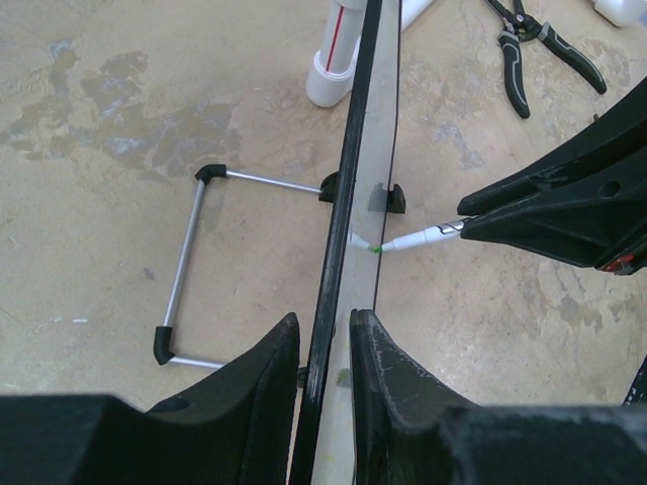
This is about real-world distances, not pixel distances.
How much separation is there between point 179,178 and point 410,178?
0.20 metres

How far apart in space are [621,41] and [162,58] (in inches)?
20.76

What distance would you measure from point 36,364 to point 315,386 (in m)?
0.27

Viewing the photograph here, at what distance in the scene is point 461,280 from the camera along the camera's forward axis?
0.37 metres

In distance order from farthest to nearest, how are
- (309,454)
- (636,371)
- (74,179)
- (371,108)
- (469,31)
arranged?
(469,31) → (636,371) → (74,179) → (371,108) → (309,454)

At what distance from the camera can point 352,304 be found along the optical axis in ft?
0.51

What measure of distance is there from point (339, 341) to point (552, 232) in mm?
166

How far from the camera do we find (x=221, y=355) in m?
0.32

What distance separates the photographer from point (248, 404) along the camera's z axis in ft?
0.23

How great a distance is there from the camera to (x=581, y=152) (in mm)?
216

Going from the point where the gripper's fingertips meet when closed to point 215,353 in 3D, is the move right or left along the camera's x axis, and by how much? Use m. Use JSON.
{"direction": "left", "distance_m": 0.080}

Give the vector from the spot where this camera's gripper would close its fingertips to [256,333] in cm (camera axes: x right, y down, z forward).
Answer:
(-5.2, 4.3, 17.9)

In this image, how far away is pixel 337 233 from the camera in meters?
0.13

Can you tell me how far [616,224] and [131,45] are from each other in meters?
0.39

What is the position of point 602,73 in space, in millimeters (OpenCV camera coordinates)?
(326, -199, 484)

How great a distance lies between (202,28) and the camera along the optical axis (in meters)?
0.40

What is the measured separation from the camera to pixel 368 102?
14.4 centimetres

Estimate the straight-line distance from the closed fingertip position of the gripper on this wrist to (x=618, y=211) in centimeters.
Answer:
16.6

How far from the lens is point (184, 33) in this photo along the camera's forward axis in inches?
15.56

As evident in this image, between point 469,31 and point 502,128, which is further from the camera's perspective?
point 469,31

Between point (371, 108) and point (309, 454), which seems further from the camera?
point (371, 108)

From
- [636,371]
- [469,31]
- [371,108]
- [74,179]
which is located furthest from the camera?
[469,31]

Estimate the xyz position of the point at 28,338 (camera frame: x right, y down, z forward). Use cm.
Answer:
(-19.6, 6.5, 30.1)

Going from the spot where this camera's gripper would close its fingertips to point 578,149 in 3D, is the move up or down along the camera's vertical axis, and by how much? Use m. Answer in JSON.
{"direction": "up", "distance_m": 0.075}

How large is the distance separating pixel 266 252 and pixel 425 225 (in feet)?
0.46

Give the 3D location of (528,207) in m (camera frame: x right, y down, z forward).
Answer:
(0.110, -0.019, 0.225)

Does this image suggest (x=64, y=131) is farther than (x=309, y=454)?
Yes
